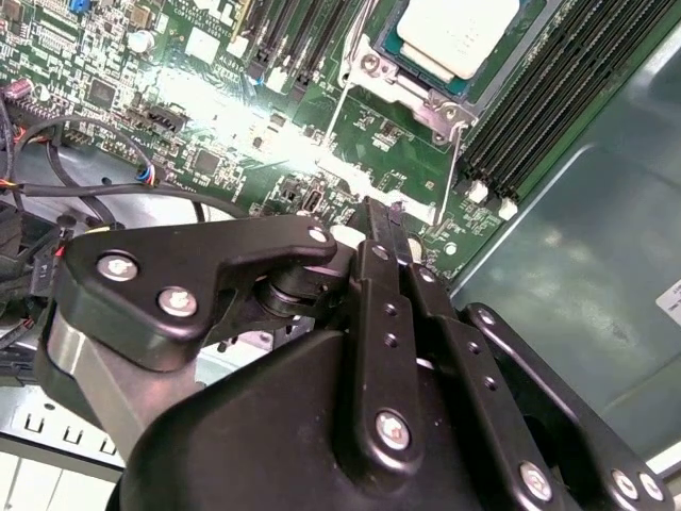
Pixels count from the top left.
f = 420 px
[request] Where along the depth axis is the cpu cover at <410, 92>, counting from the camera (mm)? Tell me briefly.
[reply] The cpu cover at <410, 92> sits 201 mm from the camera.
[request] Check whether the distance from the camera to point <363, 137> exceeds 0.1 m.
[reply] Yes.
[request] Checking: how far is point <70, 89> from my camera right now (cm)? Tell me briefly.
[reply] From the viewpoint of this photo, point <70, 89> is 20.6 cm away.
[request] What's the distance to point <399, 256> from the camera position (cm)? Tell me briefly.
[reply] The distance between the lens and point <399, 256> is 13.3 cm.
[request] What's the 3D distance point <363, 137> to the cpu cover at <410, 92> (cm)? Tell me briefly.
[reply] The actual distance between point <363, 137> and the cpu cover at <410, 92> is close to 3.3 cm.
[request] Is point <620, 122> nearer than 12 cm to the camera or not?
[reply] No.
